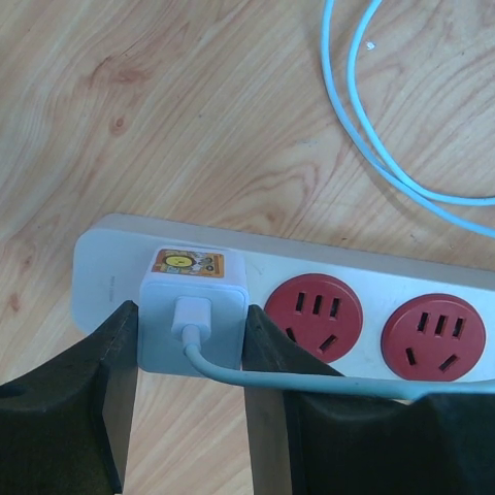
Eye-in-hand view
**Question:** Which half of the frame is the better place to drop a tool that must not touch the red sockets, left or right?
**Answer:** left

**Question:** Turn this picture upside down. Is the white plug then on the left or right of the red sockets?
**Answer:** right

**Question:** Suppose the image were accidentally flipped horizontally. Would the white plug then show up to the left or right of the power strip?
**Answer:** left

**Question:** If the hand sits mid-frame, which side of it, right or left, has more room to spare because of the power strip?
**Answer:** right

